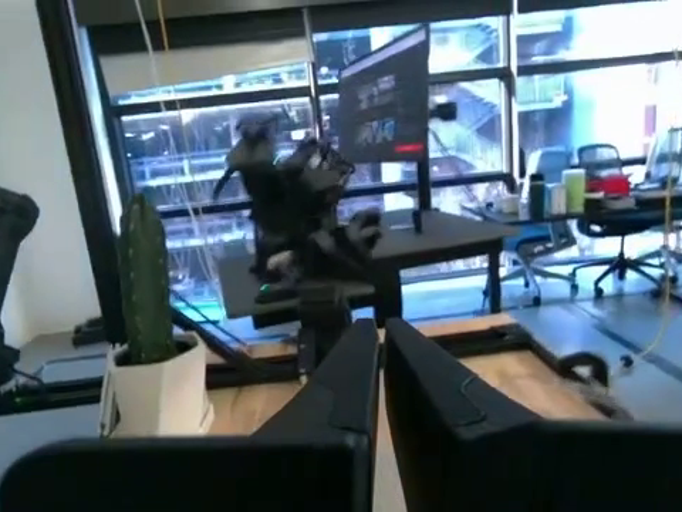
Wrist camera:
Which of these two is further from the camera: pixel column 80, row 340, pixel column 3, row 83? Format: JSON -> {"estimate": "pixel column 80, row 340"}
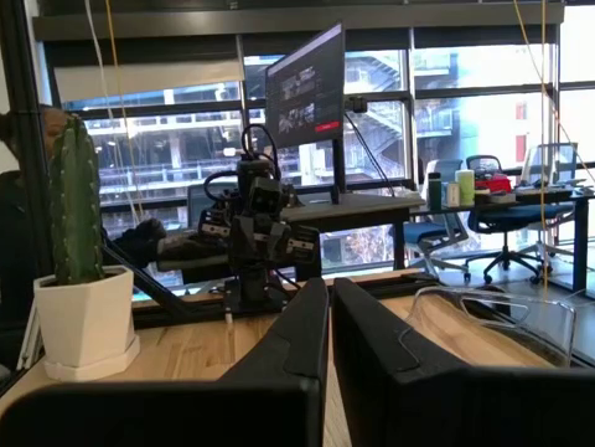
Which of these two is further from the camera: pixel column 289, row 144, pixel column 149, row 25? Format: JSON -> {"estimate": "pixel column 149, row 25"}
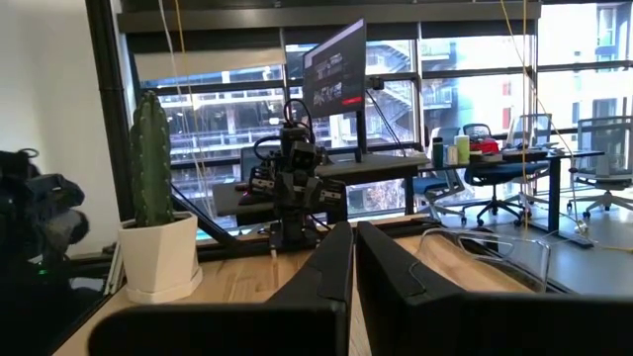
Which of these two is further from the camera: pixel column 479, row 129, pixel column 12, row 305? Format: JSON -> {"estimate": "pixel column 479, row 129"}
